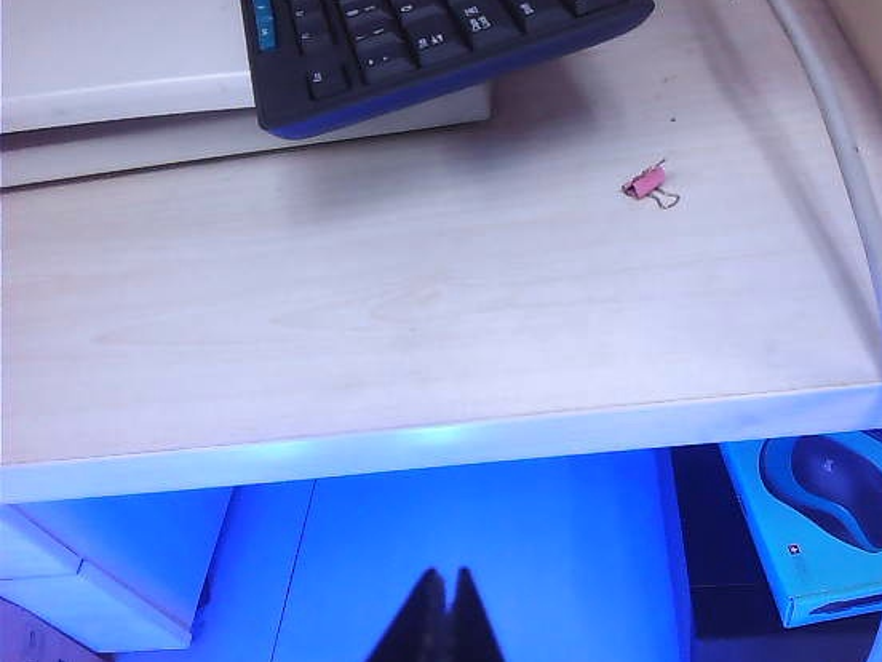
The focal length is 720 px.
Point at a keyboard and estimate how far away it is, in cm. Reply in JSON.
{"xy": [374, 16], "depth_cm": 26.9}
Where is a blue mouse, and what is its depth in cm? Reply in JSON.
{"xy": [815, 475], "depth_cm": 47.0}
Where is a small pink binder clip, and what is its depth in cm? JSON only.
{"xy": [644, 187], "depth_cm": 29.2}
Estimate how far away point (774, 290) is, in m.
0.25
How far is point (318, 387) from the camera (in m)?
0.25
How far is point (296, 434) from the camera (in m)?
0.24
